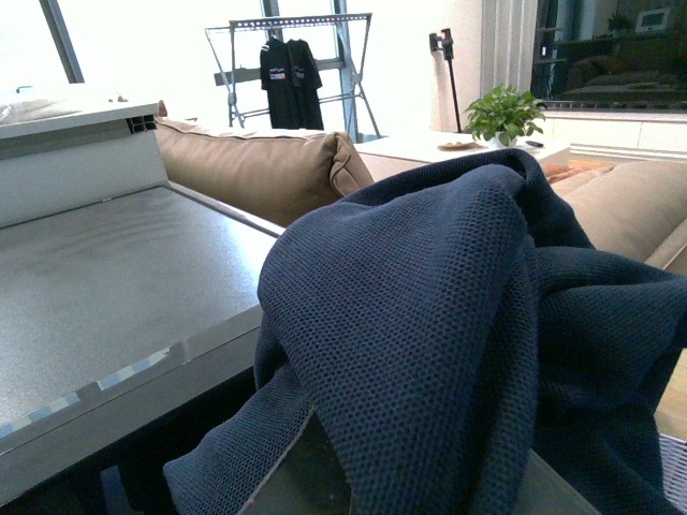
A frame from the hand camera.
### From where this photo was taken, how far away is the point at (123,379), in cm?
About 21.9cm.

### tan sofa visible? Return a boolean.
true

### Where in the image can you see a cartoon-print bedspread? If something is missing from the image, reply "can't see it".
can't see it

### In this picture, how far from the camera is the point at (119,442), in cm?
Roughly 18.5cm from the viewpoint.

